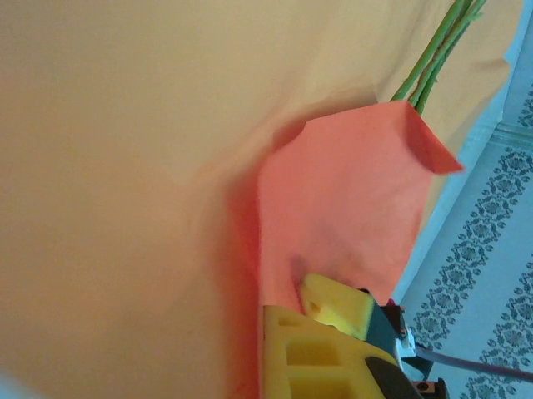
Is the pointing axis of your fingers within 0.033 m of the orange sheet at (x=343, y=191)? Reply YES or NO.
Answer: NO
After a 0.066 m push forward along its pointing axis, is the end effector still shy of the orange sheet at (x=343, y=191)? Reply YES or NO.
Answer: YES
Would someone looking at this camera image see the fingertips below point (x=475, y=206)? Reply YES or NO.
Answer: YES
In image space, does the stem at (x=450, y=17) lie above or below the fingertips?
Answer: Above
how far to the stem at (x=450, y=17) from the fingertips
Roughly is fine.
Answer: Around 0.28 m
